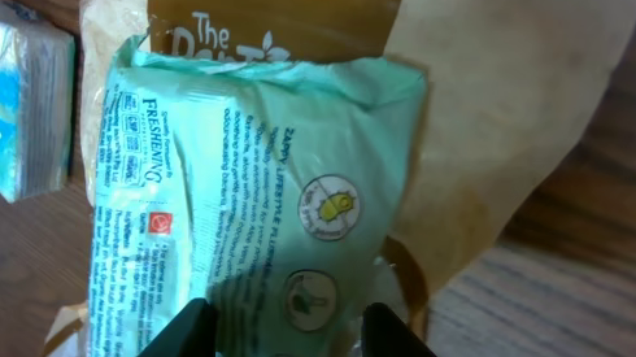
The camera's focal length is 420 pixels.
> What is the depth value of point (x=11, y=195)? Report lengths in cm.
17.1 centimeters
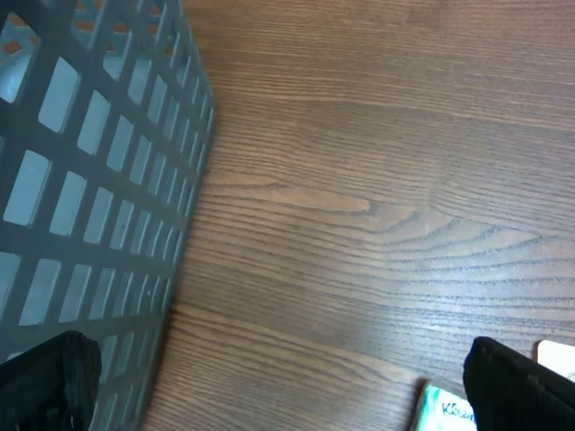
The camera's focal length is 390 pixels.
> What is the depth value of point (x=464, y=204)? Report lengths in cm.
31.8 centimeters
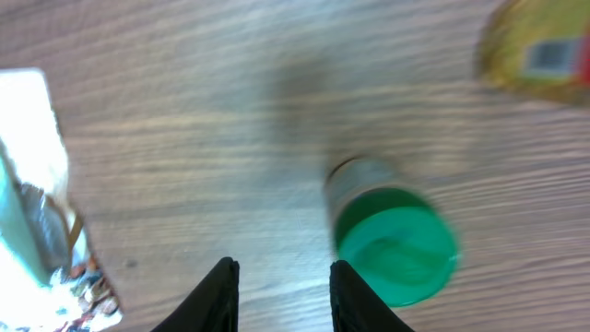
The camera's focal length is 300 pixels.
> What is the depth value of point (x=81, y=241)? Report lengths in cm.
25.1 centimeters
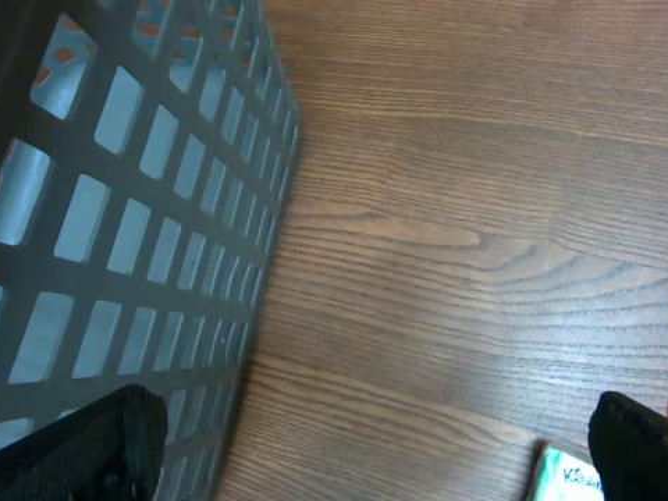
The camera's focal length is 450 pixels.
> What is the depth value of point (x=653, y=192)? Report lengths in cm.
29.5 centimeters
